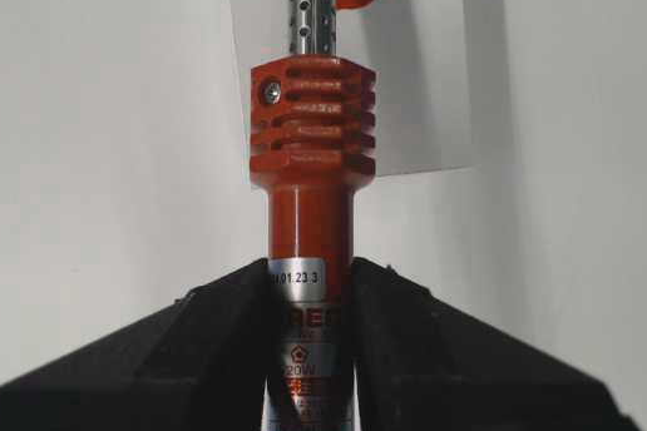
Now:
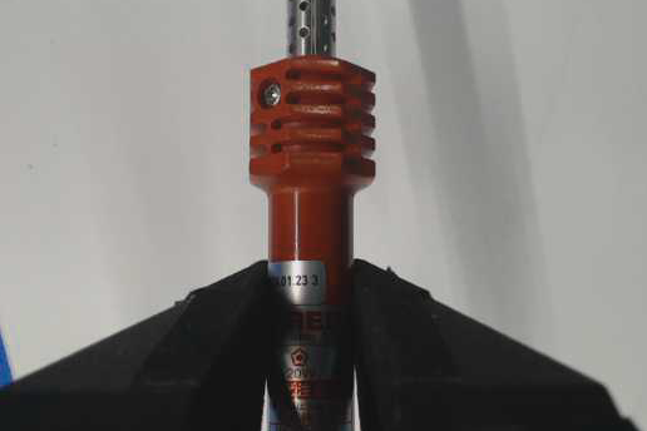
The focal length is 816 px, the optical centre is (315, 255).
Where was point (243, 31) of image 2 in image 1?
hidden
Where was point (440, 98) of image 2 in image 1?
hidden
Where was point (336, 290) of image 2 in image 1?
moved
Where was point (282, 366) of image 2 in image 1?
moved
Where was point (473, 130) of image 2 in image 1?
hidden
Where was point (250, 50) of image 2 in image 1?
hidden
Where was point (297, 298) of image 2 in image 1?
moved
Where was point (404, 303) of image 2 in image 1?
on the gripper
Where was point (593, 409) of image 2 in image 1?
on the gripper
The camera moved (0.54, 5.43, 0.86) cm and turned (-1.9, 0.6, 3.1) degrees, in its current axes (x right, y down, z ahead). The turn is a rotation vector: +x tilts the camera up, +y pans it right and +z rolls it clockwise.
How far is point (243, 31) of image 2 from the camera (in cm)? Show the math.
In image 1: hidden, so can't triangulate
Depth: about 22.0 cm
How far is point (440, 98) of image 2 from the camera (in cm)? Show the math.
In image 1: hidden, so can't triangulate
Depth: about 22.3 cm
